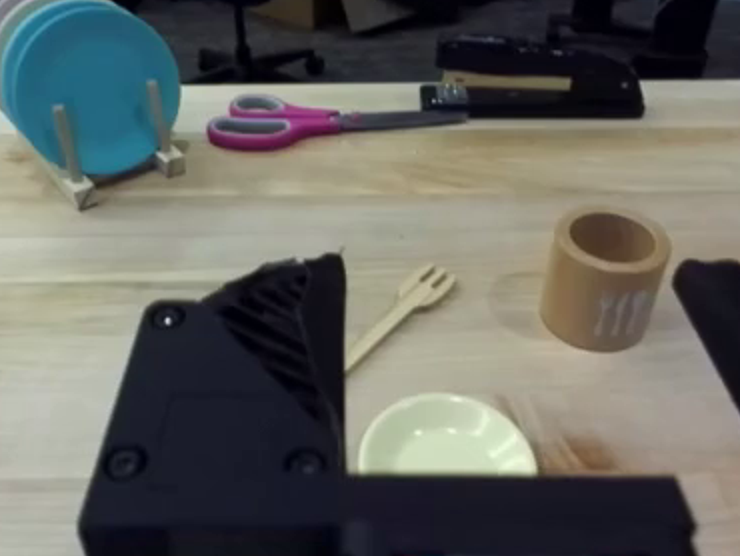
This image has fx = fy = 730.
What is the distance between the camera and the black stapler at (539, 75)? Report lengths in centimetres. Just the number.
59.1
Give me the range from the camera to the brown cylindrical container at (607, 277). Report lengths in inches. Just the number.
14.4
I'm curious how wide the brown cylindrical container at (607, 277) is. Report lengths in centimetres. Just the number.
5.5
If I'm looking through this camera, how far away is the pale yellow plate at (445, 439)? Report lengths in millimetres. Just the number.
346
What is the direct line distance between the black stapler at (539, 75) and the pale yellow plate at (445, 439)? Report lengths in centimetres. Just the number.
34.9
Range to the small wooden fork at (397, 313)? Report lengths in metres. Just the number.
0.415
